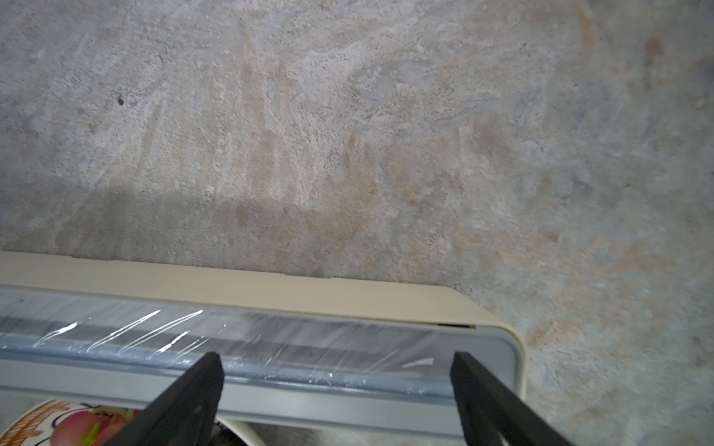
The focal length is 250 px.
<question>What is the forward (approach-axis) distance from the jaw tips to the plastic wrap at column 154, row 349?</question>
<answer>Approximately 18 millimeters.</answer>
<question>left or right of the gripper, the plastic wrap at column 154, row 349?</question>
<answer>That's left.</answer>
